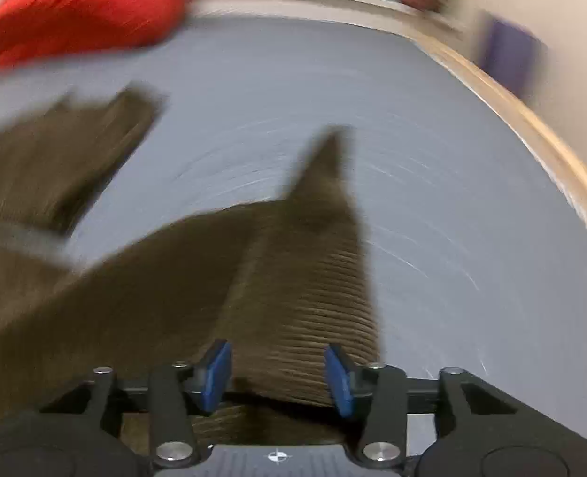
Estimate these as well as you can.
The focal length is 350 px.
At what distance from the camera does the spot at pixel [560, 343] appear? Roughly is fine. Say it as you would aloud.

two hundred forty millimetres

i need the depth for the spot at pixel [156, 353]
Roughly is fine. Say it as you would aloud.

two hundred three millimetres

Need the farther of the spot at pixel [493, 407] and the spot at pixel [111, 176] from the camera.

the spot at pixel [111, 176]

